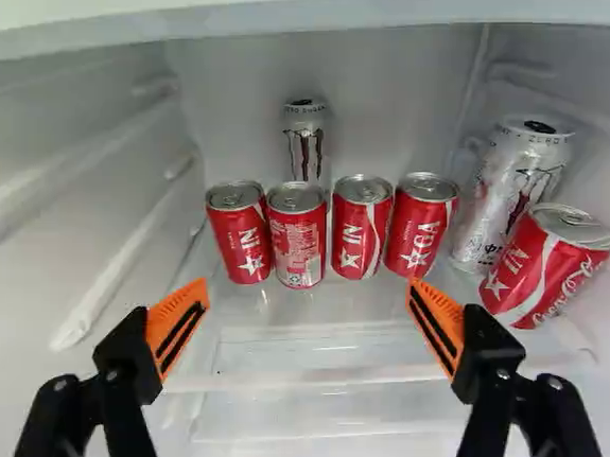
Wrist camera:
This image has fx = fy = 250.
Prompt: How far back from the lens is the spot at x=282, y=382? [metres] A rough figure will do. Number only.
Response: 0.20

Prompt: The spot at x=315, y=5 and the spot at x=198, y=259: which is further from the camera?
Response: spot at x=198, y=259

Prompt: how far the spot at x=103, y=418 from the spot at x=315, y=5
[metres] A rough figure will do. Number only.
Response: 0.16

